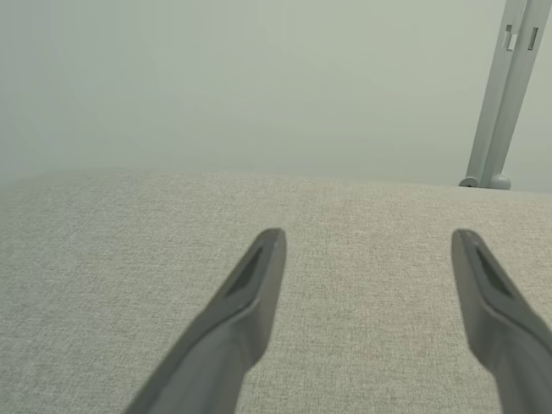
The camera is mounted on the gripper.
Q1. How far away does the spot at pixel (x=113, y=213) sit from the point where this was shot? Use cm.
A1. 35.4 cm.

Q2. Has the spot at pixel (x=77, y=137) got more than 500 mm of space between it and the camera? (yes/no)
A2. Yes.

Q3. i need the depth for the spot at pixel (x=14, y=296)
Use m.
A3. 0.278 m.

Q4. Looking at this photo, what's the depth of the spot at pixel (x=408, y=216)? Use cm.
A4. 33.5 cm.

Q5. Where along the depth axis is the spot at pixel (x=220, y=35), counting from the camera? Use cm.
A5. 61.9 cm.

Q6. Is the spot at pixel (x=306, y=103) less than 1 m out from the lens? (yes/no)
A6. Yes.

